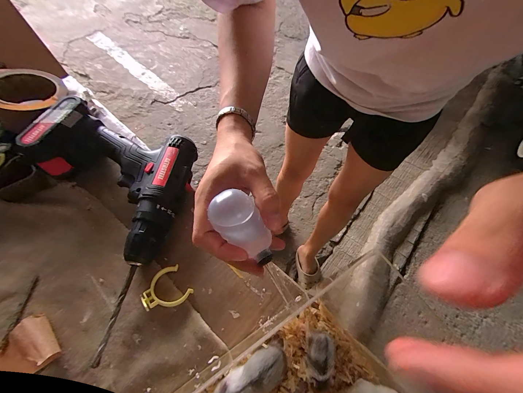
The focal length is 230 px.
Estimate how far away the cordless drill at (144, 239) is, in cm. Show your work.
Opposite edges: (197, 151), (92, 365)
Physical size ~ 28.9 cm
Size in pixels = sqrt((197 - 92)**2 + (365 - 151)**2) = 238 px
Distance from the camera = focal length * physical size / size in pixels = 230 * 28.9 / 238 = 27.9 cm
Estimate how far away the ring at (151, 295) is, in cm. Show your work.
Opposite edges: (177, 264), (146, 310)
Physical size ~ 6.3 cm
Size in pixels = sqrt((177 - 146)**2 + (310 - 264)**2) = 55 px
Distance from the camera = focal length * physical size / size in pixels = 230 * 6.3 / 55 = 26.3 cm
